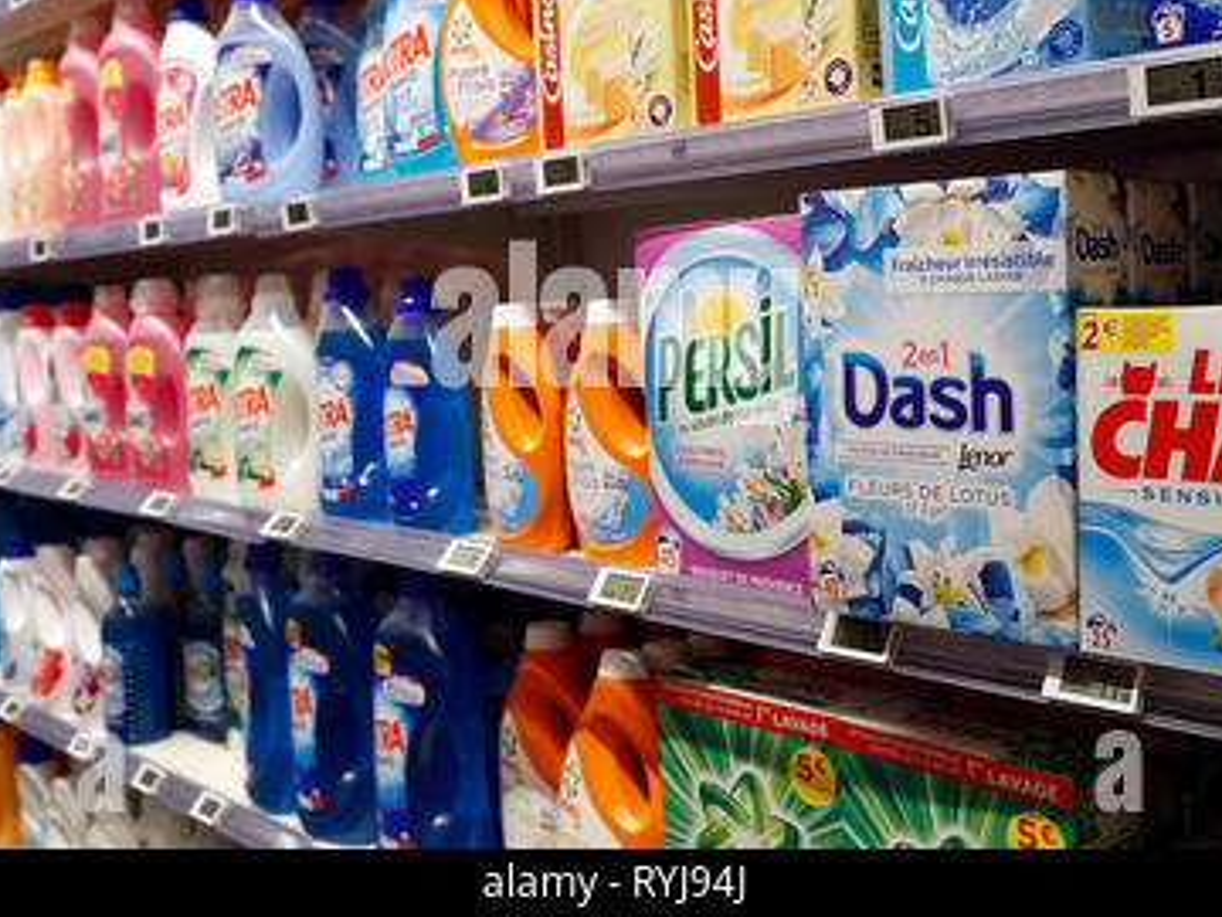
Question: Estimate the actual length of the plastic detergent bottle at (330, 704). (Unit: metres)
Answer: 0.32m

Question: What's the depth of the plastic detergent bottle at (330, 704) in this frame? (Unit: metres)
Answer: 2.16m

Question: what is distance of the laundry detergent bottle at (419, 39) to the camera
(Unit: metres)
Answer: 1.98m

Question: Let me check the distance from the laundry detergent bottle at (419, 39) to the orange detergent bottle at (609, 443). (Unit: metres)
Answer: 0.47m

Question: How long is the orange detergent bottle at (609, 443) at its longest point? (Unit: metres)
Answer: 0.24m

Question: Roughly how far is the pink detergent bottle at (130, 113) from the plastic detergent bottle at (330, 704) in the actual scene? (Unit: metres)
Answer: 0.80m

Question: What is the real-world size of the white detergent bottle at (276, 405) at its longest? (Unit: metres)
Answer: 0.26m

